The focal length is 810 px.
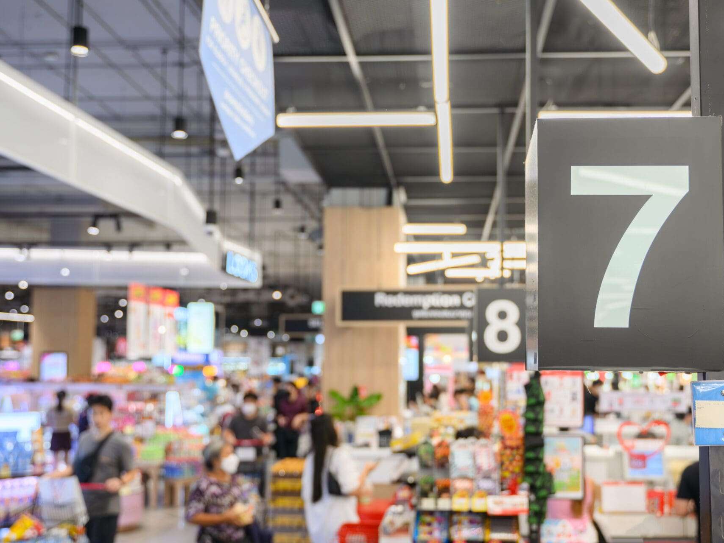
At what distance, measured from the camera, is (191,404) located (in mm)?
16756

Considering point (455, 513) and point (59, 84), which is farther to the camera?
point (59, 84)

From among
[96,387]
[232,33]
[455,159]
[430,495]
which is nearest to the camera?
[232,33]

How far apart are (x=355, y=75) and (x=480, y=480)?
11.8 feet

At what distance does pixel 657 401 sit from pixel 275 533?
27.7 feet

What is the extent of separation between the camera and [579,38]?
6.22 meters

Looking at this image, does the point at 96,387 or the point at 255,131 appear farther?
the point at 96,387

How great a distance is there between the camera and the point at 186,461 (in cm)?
1235

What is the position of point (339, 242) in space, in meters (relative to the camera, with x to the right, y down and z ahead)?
(-0.35, -0.47, 12.79)

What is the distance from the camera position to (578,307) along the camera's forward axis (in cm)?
220

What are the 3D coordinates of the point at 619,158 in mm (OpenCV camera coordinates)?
(710, -311, 2247)

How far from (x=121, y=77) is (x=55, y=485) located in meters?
6.42

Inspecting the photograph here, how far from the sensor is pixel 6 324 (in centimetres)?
4779

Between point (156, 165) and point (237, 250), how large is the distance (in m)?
4.81

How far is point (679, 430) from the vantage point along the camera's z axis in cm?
990

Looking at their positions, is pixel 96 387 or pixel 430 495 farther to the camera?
pixel 96 387

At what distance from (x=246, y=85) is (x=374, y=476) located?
22.9ft

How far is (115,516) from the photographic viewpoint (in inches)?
251

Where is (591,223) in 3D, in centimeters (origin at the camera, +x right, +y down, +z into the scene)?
(63, -13, 223)

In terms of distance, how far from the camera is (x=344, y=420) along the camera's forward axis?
39.3 ft

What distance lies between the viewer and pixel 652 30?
229 inches

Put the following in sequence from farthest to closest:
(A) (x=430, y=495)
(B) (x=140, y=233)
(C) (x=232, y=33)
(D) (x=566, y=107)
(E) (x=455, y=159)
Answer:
1. (B) (x=140, y=233)
2. (E) (x=455, y=159)
3. (D) (x=566, y=107)
4. (A) (x=430, y=495)
5. (C) (x=232, y=33)

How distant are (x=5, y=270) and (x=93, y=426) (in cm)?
1349
